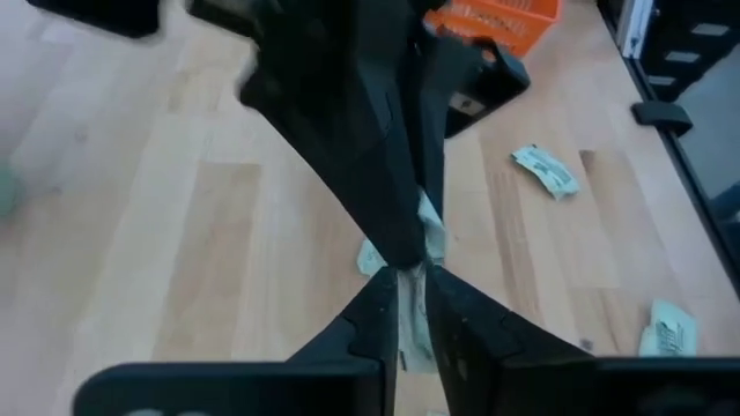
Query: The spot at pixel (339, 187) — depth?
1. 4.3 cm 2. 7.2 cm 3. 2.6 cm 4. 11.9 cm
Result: 4
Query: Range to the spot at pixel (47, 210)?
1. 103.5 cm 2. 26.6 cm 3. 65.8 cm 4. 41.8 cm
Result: 2
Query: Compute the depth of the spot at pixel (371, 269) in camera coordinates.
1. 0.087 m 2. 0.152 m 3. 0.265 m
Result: 3
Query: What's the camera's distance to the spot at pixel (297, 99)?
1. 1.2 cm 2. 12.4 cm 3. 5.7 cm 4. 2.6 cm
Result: 2
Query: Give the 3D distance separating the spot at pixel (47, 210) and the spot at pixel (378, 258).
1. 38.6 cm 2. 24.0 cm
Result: 2
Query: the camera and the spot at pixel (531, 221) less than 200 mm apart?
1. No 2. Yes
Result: 1
